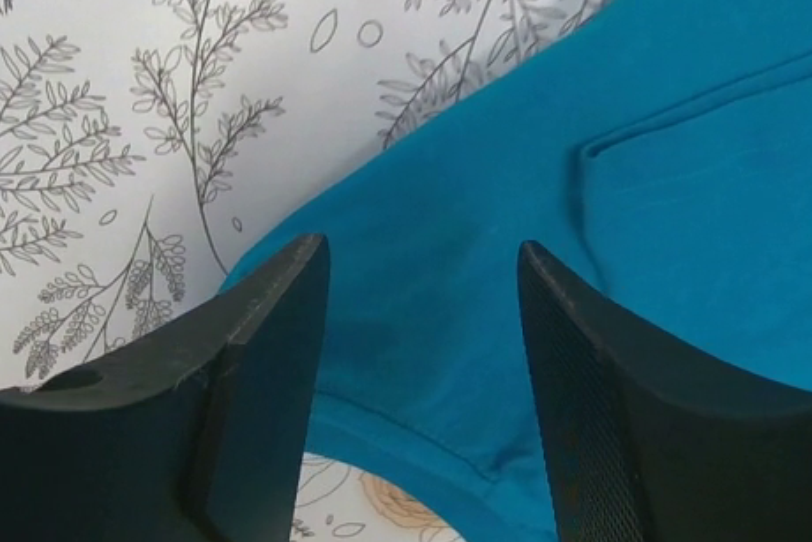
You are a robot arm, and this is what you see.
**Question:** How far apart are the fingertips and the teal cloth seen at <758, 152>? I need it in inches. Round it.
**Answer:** Something like 4 inches.

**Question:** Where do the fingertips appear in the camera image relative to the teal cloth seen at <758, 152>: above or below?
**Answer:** The fingertips appear below the teal cloth seen at <758, 152> in the camera image.

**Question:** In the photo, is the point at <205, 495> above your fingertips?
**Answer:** No.

